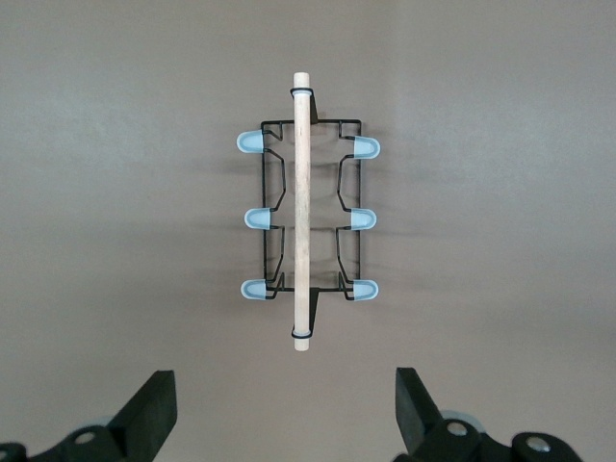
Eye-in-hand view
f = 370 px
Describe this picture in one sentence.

A black wire frame with light blue tips and a pale rod across its middle lies on a plain grey surface, with two black gripper fingers at the bottom edge.

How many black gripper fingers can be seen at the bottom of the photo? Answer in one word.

Two

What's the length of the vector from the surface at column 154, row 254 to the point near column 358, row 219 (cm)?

The distance is about 28.8 cm.

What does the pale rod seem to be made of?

It seems to be made of wood.

